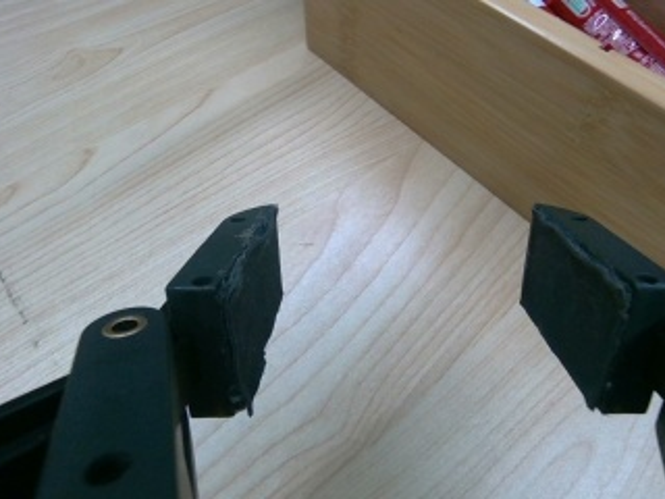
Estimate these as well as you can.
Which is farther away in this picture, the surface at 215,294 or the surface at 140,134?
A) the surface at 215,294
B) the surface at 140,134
B
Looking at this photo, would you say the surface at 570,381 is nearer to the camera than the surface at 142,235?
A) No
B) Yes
B
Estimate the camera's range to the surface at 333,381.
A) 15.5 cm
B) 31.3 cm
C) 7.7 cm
A
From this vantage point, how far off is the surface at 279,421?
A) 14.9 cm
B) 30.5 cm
A
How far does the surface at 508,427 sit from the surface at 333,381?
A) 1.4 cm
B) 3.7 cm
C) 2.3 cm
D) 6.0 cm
D
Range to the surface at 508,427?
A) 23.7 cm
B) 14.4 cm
B
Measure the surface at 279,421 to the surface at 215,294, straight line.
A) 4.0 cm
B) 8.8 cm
B
